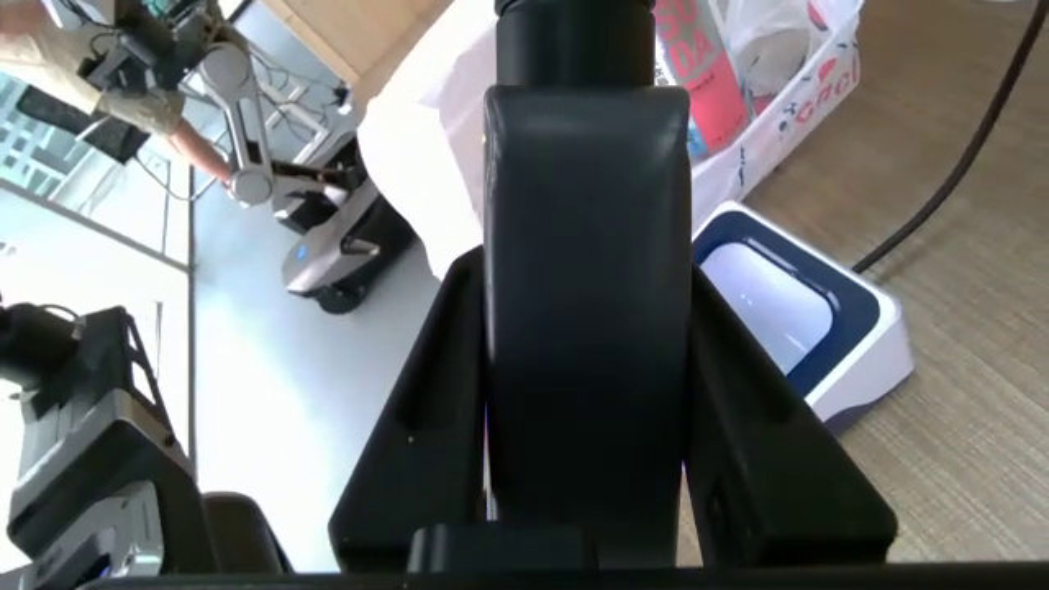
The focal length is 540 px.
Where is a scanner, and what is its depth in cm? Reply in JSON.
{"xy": [805, 320], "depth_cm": 22.0}
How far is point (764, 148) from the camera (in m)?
0.28
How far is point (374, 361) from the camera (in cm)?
149.1
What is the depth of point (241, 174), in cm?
143.7
